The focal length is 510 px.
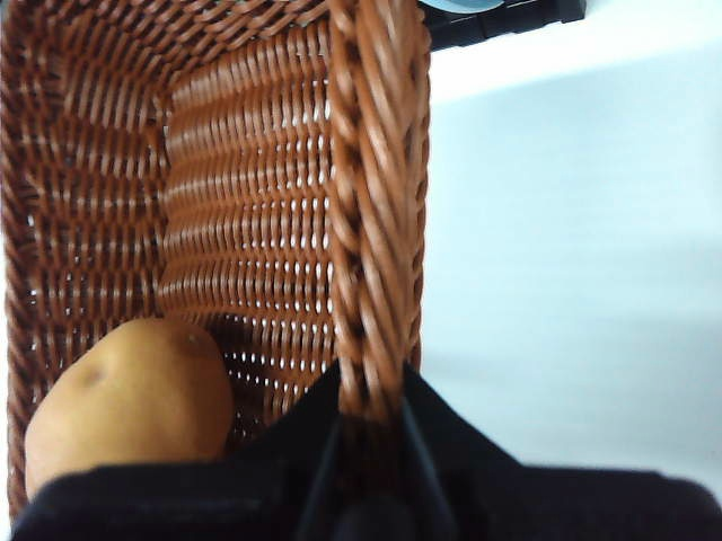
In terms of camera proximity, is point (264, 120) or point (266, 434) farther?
point (264, 120)

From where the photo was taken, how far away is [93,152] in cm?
22.9

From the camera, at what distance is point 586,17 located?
0.37 m

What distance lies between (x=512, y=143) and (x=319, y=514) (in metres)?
0.33

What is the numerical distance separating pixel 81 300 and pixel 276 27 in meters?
0.14

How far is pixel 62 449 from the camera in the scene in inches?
6.22

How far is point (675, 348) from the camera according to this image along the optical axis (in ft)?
0.86

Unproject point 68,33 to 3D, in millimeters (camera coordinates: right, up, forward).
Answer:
(-127, 99, 214)

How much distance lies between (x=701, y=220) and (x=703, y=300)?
0.152 ft

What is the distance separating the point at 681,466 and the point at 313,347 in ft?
0.63

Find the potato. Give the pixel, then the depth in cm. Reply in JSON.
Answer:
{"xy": [130, 401], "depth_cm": 16.5}

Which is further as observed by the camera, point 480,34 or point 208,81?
point 480,34

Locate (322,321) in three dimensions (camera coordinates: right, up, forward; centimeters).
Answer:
(-1.7, -1.9, 18.0)

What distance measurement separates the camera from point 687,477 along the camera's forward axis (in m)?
0.24

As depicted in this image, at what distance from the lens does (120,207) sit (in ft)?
0.77

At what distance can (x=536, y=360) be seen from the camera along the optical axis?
298 mm

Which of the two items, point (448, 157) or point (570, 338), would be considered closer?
point (570, 338)

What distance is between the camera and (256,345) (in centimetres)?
20.0
